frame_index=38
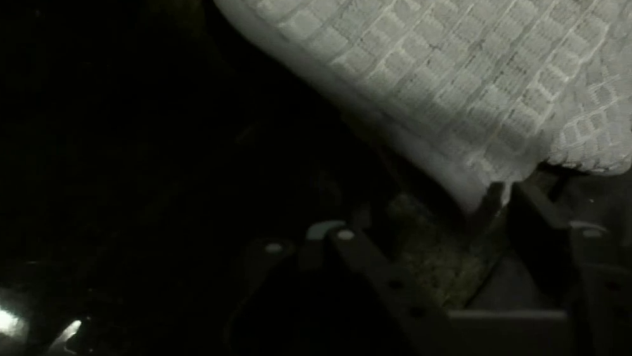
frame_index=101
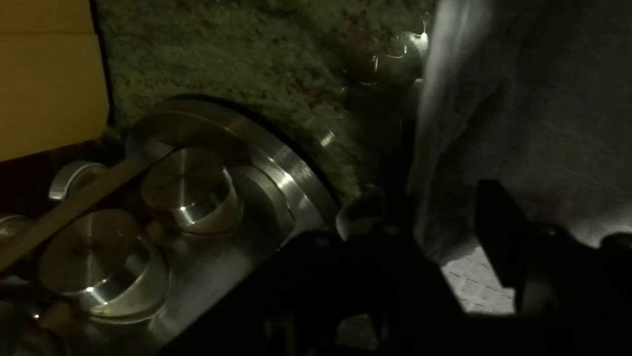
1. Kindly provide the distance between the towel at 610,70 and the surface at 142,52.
~28.4 centimeters
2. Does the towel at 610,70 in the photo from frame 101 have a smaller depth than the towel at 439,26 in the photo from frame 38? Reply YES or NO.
YES
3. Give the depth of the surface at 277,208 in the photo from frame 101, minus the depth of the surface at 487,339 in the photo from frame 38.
20.8 centimeters
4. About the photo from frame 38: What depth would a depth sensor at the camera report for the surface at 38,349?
~22.1 centimeters
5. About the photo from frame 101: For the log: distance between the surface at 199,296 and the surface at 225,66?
~13.6 centimeters
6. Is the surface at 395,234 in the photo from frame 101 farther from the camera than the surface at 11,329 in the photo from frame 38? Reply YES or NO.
NO
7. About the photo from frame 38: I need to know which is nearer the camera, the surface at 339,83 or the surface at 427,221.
the surface at 339,83
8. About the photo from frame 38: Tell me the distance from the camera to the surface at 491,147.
~18.4 centimeters
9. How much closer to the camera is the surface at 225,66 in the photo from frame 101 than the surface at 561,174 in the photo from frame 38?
5.8 centimeters
